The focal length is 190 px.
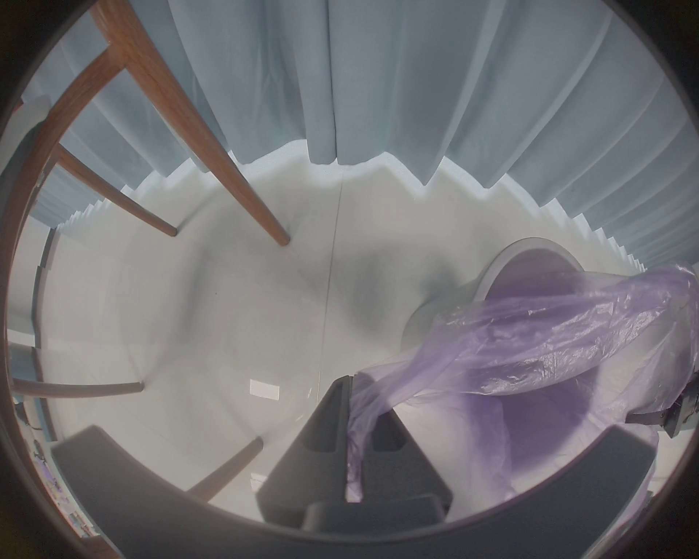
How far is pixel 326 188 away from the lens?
419 mm

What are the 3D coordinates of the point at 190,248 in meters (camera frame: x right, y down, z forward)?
(-0.391, -0.077, 0.378)

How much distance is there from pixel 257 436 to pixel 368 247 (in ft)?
1.469

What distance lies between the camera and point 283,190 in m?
0.418

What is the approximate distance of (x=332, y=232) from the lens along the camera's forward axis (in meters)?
0.391

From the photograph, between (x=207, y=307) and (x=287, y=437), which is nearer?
(x=287, y=437)

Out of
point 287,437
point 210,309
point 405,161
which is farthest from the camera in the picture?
point 405,161

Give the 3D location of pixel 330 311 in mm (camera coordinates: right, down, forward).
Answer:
(-33, 60, 351)

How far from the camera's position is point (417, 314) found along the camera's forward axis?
0.338m

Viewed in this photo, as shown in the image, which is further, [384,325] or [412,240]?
[412,240]

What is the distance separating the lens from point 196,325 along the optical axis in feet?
1.099

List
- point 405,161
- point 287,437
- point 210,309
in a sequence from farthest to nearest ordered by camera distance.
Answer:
1. point 405,161
2. point 210,309
3. point 287,437

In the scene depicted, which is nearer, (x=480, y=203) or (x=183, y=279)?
(x=183, y=279)

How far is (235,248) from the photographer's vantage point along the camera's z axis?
380mm

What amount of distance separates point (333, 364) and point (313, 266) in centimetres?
19.1

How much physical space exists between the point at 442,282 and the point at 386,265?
0.408ft

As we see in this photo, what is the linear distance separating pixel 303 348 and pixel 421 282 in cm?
26.3

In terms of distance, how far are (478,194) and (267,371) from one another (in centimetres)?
65.9

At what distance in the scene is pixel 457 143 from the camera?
362 millimetres

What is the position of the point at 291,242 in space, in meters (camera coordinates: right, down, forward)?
(-0.120, -0.079, 0.384)

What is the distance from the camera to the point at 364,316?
1.145 ft

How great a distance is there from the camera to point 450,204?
1.353ft

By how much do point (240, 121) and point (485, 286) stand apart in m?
0.496
